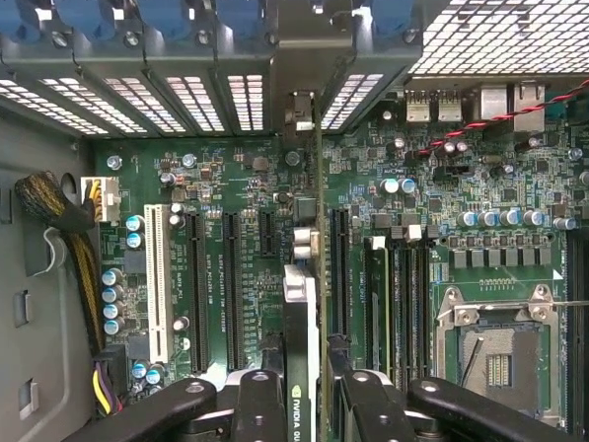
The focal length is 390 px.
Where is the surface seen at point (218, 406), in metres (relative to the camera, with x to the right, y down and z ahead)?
(-0.019, 0.047, 0.096)

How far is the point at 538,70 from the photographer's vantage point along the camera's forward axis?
0.625 feet

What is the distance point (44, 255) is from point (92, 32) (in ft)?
0.355

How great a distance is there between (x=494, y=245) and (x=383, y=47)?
0.533ft

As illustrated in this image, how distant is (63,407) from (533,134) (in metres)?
0.281

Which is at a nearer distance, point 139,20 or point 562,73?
point 139,20

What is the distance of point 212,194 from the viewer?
0.221 metres

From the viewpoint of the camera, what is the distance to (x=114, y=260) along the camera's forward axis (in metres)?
0.216

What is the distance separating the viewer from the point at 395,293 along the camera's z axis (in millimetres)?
227

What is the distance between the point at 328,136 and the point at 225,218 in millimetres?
75

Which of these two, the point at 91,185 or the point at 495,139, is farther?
the point at 495,139

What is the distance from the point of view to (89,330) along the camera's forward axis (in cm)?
20.9

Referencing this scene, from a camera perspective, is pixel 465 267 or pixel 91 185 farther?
pixel 465 267

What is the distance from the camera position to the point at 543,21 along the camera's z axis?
0.459ft

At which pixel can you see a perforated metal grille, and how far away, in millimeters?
[504, 24], 142 millimeters

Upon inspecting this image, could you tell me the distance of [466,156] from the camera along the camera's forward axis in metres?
0.229

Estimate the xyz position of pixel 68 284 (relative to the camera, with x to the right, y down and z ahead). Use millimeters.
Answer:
(-115, 33, 194)

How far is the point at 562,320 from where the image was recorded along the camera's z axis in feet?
0.776
